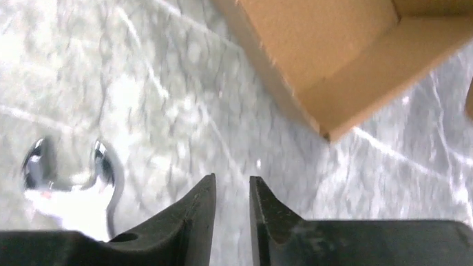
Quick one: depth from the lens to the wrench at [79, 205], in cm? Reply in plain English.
It's 15.3 centimetres away.
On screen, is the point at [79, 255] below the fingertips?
Yes.
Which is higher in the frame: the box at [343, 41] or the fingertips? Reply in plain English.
In the frame, the box at [343, 41] appears higher than the fingertips.
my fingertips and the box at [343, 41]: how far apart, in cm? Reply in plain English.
Close to 10.2 centimetres.
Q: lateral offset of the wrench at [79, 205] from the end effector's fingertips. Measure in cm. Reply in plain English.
Approximately 7.9 centimetres left.
